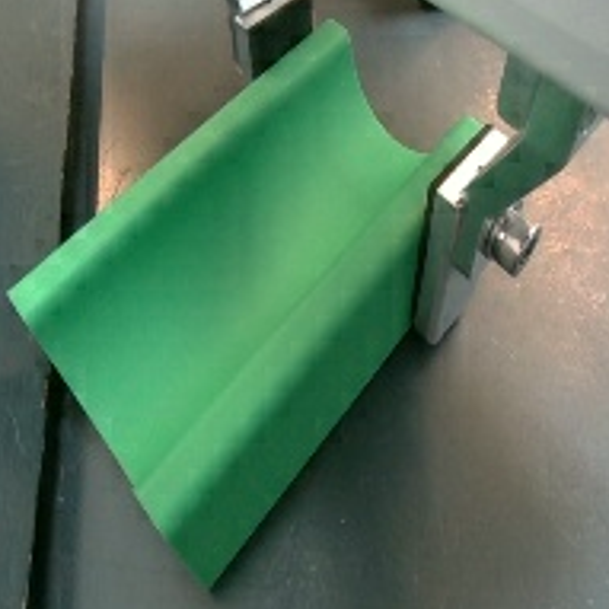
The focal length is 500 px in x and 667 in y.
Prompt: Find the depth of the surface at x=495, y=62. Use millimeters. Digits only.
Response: 187

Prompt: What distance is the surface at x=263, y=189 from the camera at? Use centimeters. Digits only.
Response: 14.8

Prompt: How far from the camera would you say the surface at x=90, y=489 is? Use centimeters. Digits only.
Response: 12.6

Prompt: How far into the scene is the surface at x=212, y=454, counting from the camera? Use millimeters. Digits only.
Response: 105

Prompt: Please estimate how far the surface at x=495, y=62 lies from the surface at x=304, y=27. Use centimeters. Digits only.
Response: 7.9

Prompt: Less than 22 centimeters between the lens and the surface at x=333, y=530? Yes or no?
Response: Yes.

